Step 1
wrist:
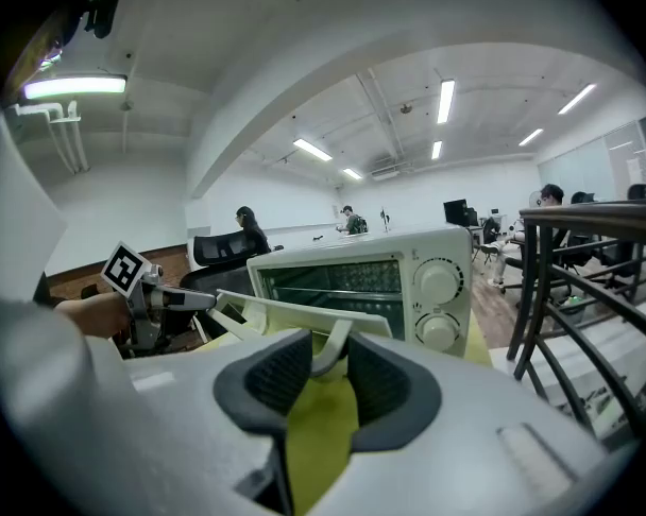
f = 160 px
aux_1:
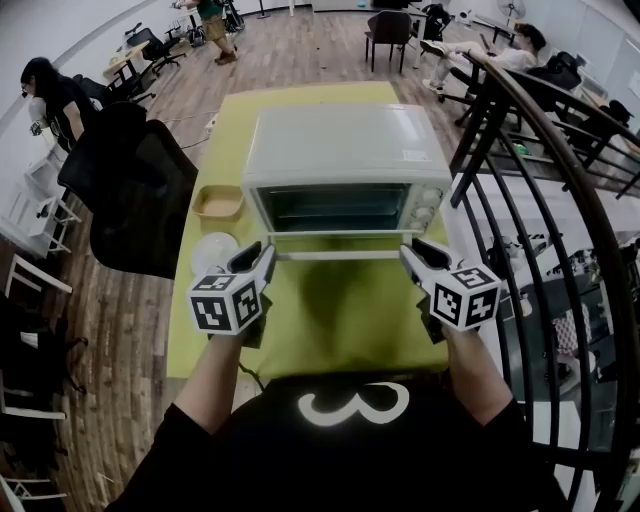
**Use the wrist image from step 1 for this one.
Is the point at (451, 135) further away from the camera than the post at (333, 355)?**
Yes.

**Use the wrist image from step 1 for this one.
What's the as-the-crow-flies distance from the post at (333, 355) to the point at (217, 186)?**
11.3 feet.

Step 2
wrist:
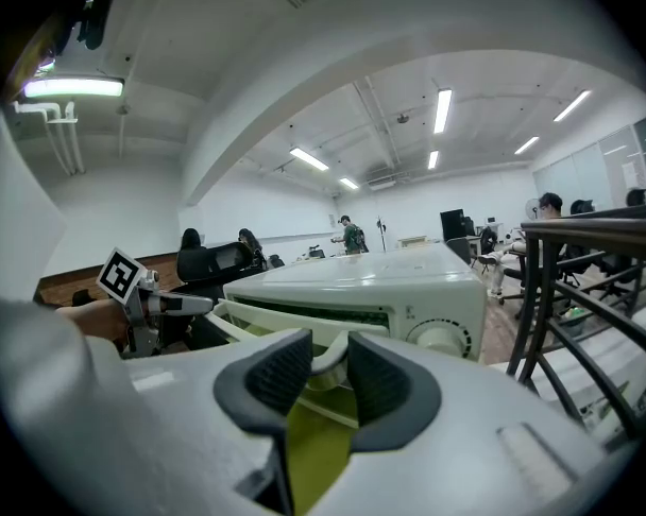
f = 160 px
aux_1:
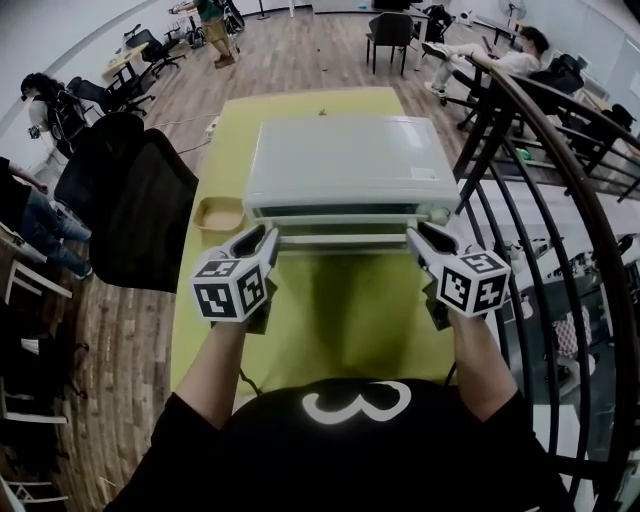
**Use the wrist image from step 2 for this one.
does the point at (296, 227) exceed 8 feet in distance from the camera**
Yes.

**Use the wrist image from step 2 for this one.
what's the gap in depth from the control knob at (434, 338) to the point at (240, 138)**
3.4 feet.

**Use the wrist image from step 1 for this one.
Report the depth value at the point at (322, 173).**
16.1 feet.

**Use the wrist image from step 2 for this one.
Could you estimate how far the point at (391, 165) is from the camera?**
14.8 feet.

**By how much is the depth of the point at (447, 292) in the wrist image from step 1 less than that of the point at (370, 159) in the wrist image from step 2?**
13.5 feet.

